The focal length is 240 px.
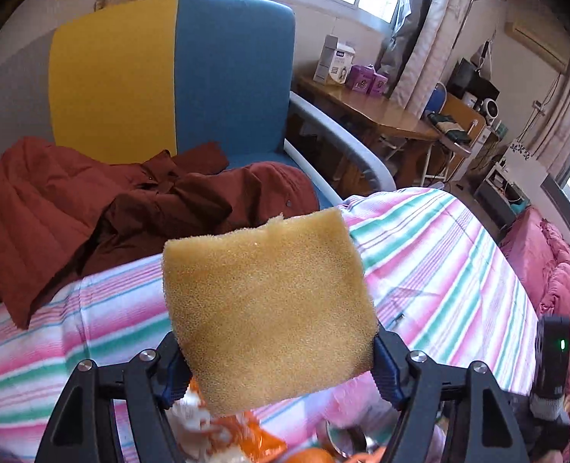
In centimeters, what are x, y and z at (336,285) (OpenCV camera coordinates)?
(2.1, 2.2, 9.1)

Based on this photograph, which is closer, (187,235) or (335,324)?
(335,324)

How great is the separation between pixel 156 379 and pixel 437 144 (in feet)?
6.383

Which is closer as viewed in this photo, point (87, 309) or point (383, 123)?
point (87, 309)

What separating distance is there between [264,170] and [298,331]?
27.9 cm

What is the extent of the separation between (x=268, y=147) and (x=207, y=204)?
0.552 meters

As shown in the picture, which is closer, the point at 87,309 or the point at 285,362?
the point at 285,362

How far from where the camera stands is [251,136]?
0.703 metres

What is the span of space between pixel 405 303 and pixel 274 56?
28.09 inches

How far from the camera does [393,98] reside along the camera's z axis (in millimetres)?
1084

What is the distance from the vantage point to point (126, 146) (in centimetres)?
50.9

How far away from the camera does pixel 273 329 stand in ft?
0.262

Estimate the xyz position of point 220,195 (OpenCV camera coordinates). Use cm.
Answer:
(-7.6, -4.3, 27.1)

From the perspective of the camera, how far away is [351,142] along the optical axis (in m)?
0.558

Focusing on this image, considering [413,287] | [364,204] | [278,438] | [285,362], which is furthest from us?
[364,204]

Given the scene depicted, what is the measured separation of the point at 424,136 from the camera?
79.8 centimetres

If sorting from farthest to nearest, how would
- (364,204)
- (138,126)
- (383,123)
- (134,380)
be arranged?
(383,123)
(138,126)
(364,204)
(134,380)

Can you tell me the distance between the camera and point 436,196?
1.576 feet

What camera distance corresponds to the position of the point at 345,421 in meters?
0.165

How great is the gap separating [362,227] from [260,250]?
270 millimetres

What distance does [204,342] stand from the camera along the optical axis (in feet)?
0.243

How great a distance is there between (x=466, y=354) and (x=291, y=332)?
0.326 meters

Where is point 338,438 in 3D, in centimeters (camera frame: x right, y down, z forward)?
(5.2, 19.5, 15.5)
